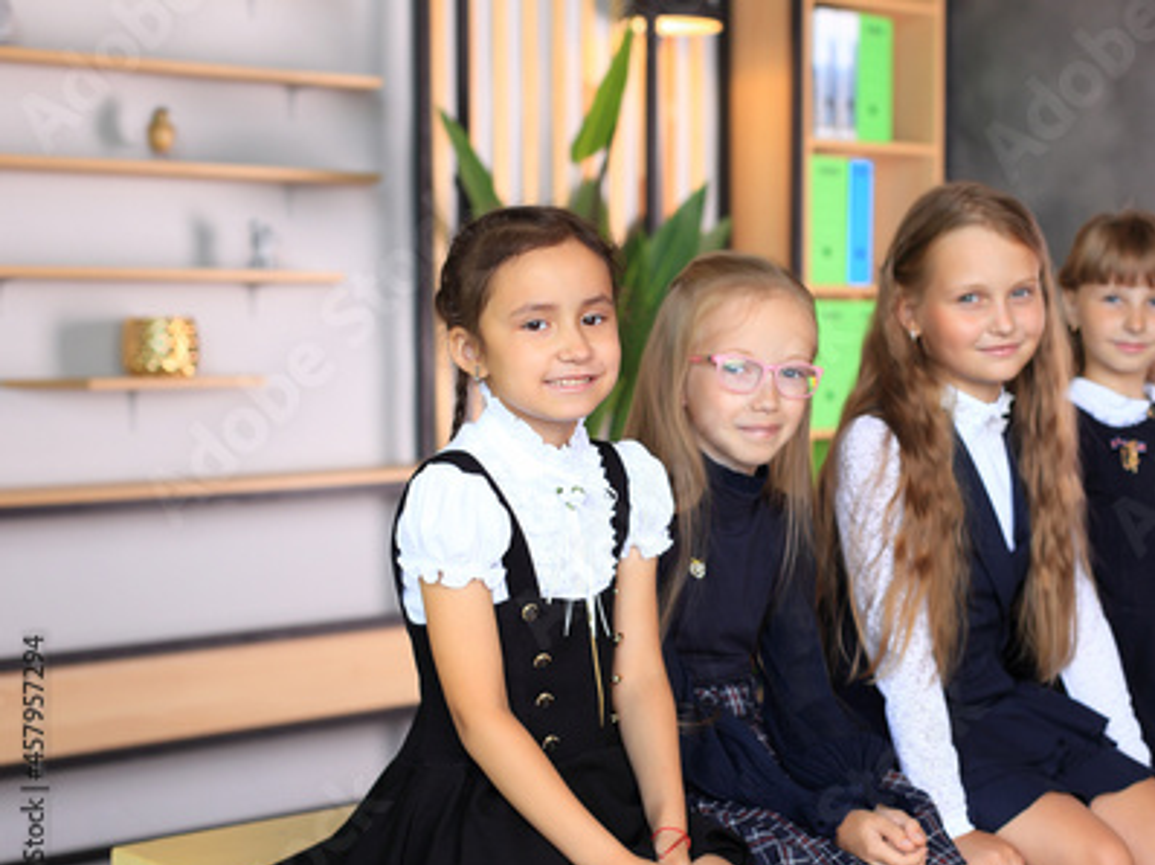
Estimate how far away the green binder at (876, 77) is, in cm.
409.4
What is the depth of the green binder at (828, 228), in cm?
400.0
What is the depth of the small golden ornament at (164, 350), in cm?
319.3
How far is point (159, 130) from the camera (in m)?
3.24
